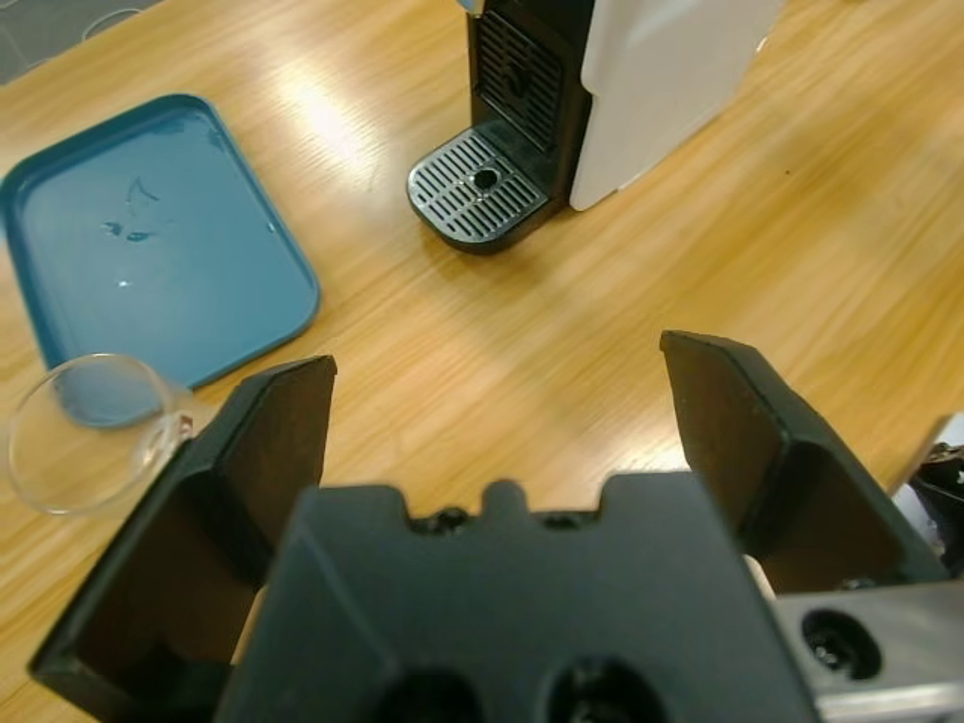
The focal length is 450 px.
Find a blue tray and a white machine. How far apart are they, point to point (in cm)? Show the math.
Blue tray: pixel (155, 255), depth ≈ 30.7 cm
White machine: pixel (591, 89), depth ≈ 22.9 cm
Difference in the image plane ≈ 29.0 cm
Depth difference = 30.7 − 22.9 = 7.8 cm
Distance = √(difference in the image plane² + depth difference²) = √(29.0² + 7.8²) = 30.0 cm
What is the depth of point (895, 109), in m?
0.38
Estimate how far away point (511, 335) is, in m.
0.30
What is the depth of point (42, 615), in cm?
23.6
